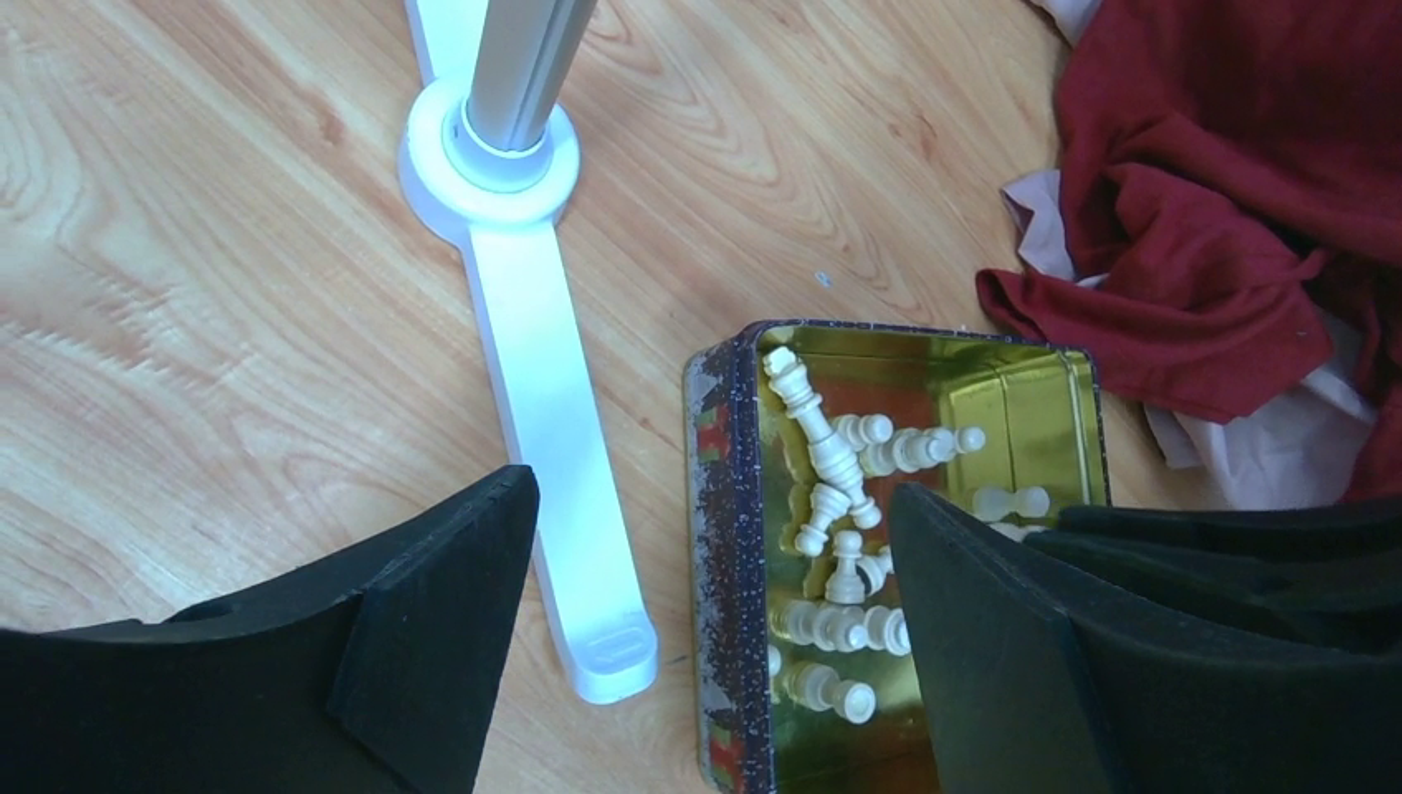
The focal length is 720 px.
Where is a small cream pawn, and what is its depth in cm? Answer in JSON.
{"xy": [1001, 503], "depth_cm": 31.8}
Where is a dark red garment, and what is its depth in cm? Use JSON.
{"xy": [1229, 98], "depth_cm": 38.2}
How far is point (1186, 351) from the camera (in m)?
0.320
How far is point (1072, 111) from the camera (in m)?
0.392
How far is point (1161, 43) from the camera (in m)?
0.378
